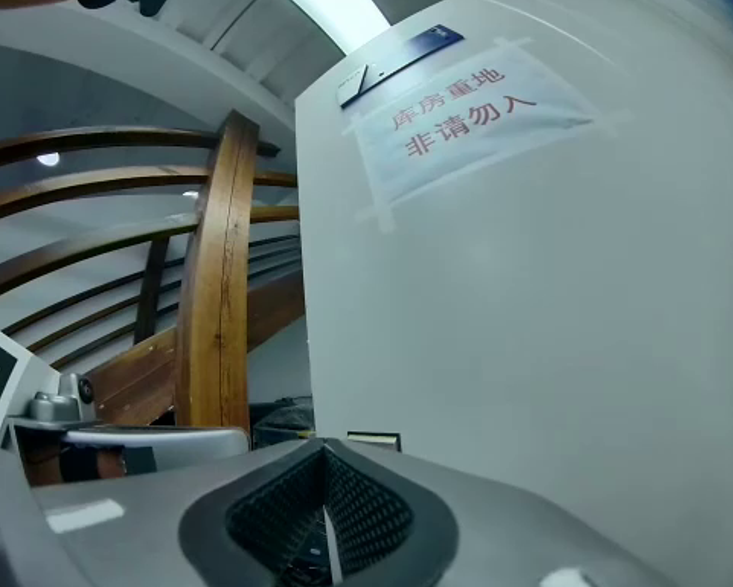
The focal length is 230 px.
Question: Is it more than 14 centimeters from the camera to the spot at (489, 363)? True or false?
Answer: true

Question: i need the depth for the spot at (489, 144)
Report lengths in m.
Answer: It's about 0.251 meters away.

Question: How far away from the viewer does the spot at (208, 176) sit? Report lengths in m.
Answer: Somewhere near 0.655 meters.

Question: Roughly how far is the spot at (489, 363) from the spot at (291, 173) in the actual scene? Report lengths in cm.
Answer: 137.3 centimeters or so.

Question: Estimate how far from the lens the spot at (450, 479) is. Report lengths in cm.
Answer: Approximately 6.1 centimeters.

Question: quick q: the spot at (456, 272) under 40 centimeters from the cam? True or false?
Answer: true

